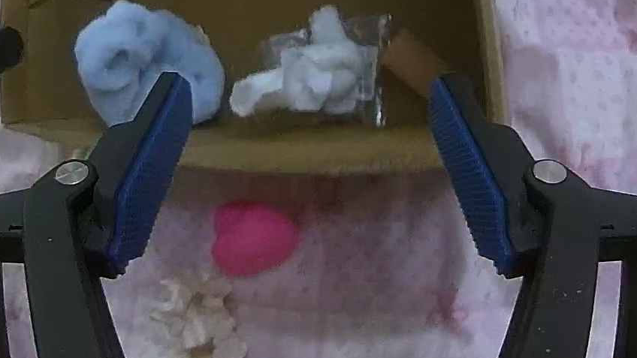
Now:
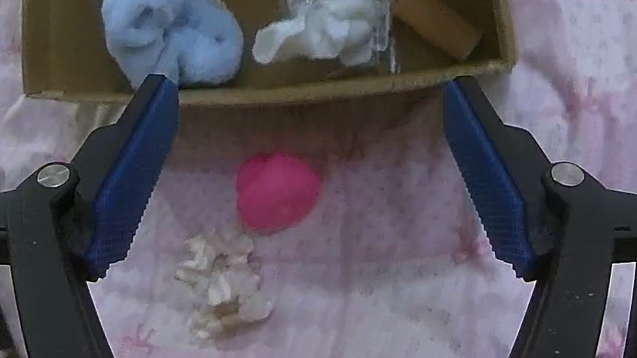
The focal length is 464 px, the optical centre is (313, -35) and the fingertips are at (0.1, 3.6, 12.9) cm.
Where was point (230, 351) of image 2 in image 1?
out of view
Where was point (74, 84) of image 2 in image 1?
[52, 118]
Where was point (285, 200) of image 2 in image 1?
[261, 249]
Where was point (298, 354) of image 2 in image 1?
out of view
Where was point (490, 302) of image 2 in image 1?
out of view
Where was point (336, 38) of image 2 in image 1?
[317, 92]
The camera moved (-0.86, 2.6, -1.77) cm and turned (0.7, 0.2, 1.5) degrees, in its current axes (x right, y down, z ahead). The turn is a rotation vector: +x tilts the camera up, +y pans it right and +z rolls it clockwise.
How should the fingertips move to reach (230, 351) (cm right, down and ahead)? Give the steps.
In image 1: out of view, so can't triangulate
Depth by eye ~ 18.0 cm
Right of the camera ~ -4.4 cm
Down from the camera ~ 20.6 cm
Offset = (right, down, depth) - fingertips = (-4.4, 20.6, 18.0) - (0.1, 3.6, 12.9) = (-4.5, 17.0, 5.1) cm
Would closing now pinch that exact spot? no
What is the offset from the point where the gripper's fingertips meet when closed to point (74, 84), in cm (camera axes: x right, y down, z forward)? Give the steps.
In image 1: (52, 118)
Lens distortion: too large to triangulate
Depth by eye ~ 28.9 cm
Right of the camera ~ -16.9 cm
Down from the camera ~ 8.4 cm
Offset = (right, down, depth) - fingertips = (-16.9, 8.4, 28.9) - (0.1, 3.6, 12.9) = (-17.0, 4.8, 16.0) cm
Would closing now pinch that exact spot? no
